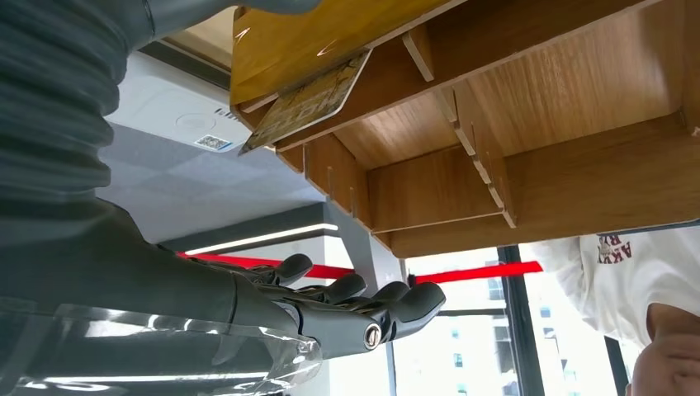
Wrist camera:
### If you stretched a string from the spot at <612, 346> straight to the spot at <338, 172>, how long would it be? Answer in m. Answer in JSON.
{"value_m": 3.325}

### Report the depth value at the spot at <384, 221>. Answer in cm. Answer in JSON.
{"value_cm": 26.9}

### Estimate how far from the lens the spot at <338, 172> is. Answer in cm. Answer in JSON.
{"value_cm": 25.8}

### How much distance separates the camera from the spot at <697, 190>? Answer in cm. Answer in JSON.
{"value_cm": 18.9}

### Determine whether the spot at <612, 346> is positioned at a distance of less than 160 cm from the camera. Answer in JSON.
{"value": false}

